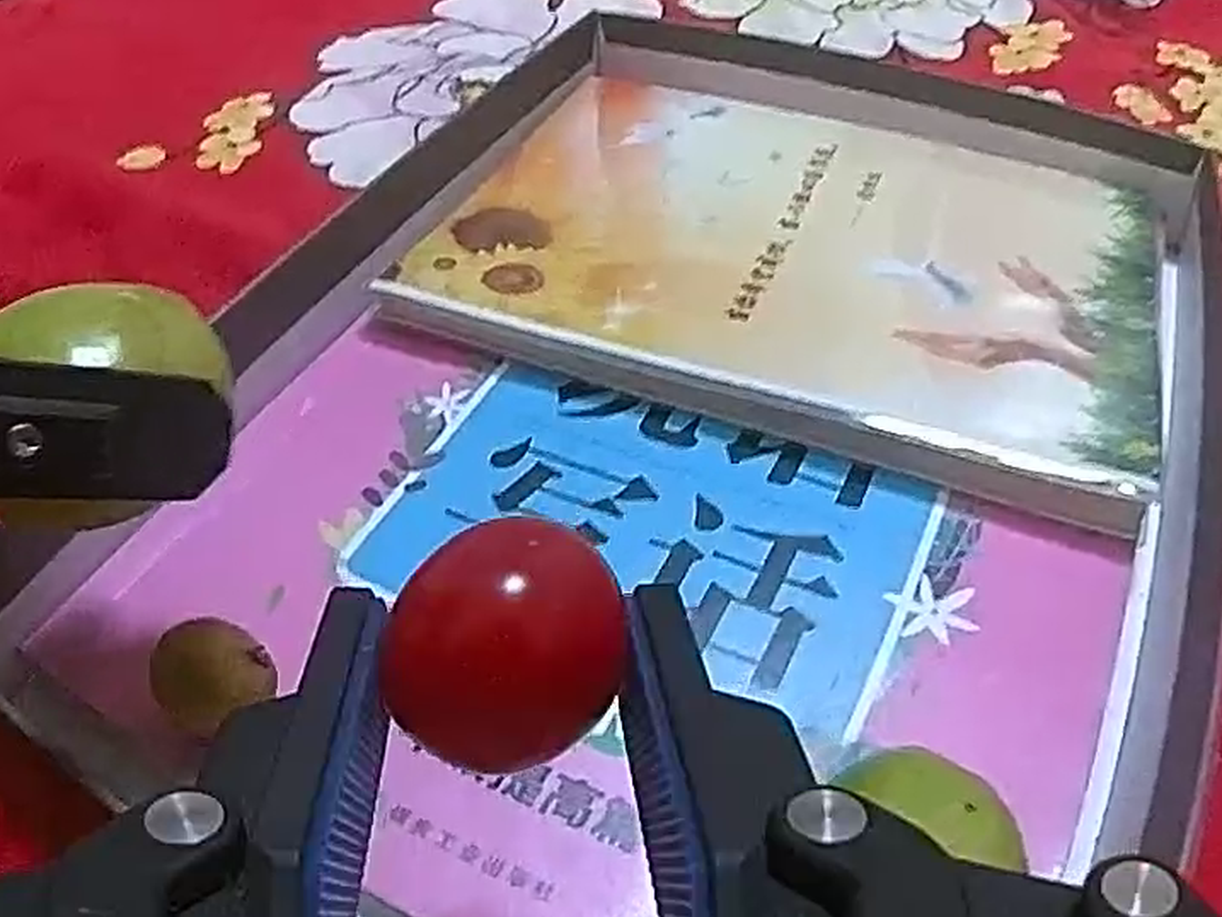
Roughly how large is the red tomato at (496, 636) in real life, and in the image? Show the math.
True size ≈ 2.6 cm
Edge pixels: (422, 562), (591, 731)
Apparent size = sqrt((591 - 422)^2 + (731 - 562)^2) = 239 px
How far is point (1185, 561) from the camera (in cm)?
18.5
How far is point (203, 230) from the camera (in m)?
0.322
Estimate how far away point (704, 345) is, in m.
0.251
